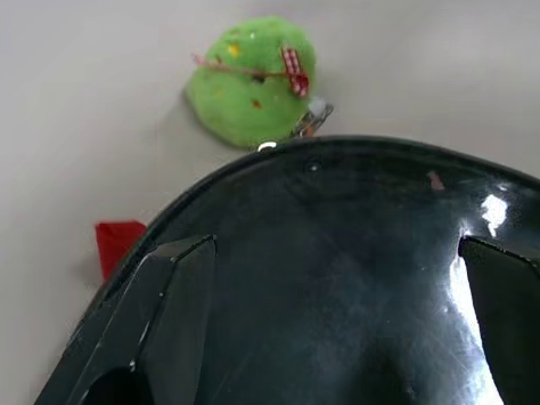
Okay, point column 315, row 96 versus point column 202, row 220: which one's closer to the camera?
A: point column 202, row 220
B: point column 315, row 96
A
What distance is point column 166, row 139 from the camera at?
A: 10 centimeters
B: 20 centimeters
B
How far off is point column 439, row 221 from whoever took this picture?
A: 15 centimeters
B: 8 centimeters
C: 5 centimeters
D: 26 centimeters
A
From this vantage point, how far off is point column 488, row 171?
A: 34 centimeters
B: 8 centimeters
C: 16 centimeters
C
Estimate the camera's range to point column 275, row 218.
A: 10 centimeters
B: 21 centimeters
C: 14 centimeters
C
